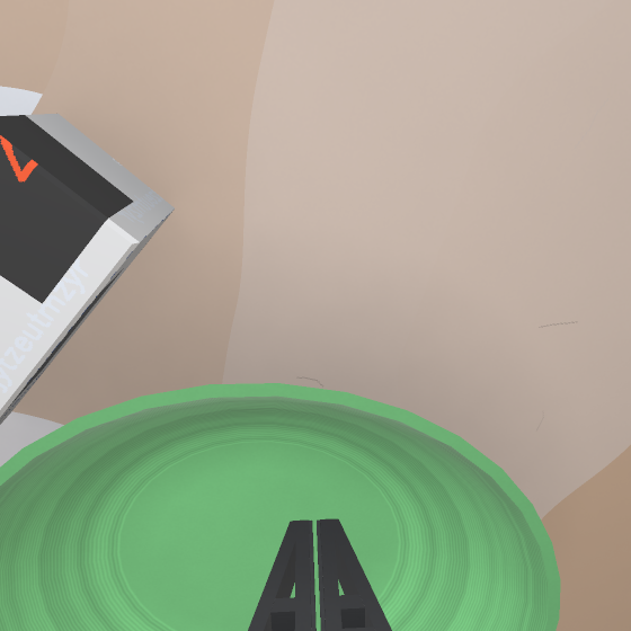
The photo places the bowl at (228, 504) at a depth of 15 cm.
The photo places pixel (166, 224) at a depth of 12 cm.
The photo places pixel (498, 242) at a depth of 13 cm.
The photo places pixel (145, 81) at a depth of 11 cm.
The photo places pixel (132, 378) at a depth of 14 cm.
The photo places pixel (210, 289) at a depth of 13 cm.
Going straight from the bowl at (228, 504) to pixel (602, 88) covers 14 cm.
